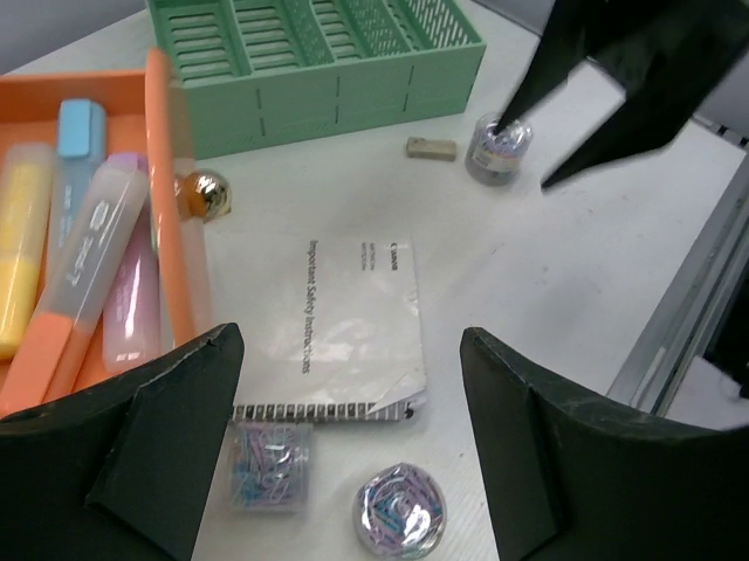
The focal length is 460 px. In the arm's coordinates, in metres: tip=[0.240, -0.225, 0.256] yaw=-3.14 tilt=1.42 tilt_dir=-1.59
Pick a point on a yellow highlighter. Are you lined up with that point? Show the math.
Yellow highlighter: pixel (27, 178)
Going straight down, the gripper lands at: (329, 463)
Offset right in the image ≈ -0.158 m
Offset up in the image ≈ 0.096 m
Image right, in the arm's axes = (cos(yaw), sin(yaw)) = (cos(-3.14), sin(-3.14)) = (-1.000, -0.002)
Image up, in the arm's axes = (-sin(yaw), cos(yaw)) = (0.002, -1.000)
Move = offset right × image right + offset up × image up = -0.158 × (-1.000, -0.002) + 0.096 × (0.002, -1.000) = (0.158, -0.096) m
Goal = tip + move = (0.240, -0.225) + (0.158, -0.096) = (0.398, -0.321) m
Distance to move = √(0.158² + (-0.096)²) = 0.185 m
Lined up (within 0.02 m)? 0.185 ≥ 0.02, so no
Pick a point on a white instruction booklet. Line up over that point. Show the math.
White instruction booklet: pixel (323, 306)
Going straight down, the gripper lands at: (329, 463)
Offset right in the image ≈ -0.011 m
Offset up in the image ≈ 0.129 m
Image right, in the arm's axes = (cos(yaw), sin(yaw)) = (cos(-3.14), sin(-3.14)) = (-1.000, -0.002)
Image up, in the arm's axes = (-sin(yaw), cos(yaw)) = (0.002, -1.000)
Move = offset right × image right + offset up × image up = -0.011 × (-1.000, -0.002) + 0.129 × (0.002, -1.000) = (0.011, -0.129) m
Goal = tip + move = (0.240, -0.225) + (0.011, -0.129) = (0.251, -0.354) m
Distance to move = √(0.011² + (-0.129)²) = 0.129 m
Already lined up (within 0.02 m)? 0.129 ≥ 0.02, so no
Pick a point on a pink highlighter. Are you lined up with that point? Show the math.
Pink highlighter: pixel (131, 326)
Going straight down, the gripper lands at: (329, 463)
Offset right in the image ≈ -0.091 m
Offset up in the image ≈ 0.022 m
Image right, in the arm's axes = (cos(yaw), sin(yaw)) = (cos(-3.14), sin(-3.14)) = (-1.000, -0.002)
Image up, in the arm's axes = (-sin(yaw), cos(yaw)) = (0.002, -1.000)
Move = offset right × image right + offset up × image up = -0.091 × (-1.000, -0.002) + 0.022 × (0.002, -1.000) = (0.091, -0.022) m
Goal = tip + move = (0.240, -0.225) + (0.091, -0.022) = (0.331, -0.247) m
Distance to move = √(0.091² + (-0.022)²) = 0.094 m
Lined up (within 0.02 m)? 0.094 ≥ 0.02, so no
